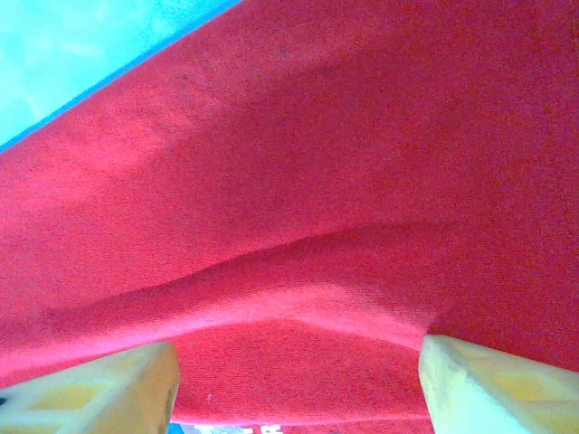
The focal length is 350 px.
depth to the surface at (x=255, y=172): 11 centimeters.
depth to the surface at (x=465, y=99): 9 centimeters.
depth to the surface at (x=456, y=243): 10 centimeters.
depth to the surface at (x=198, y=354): 13 centimeters.
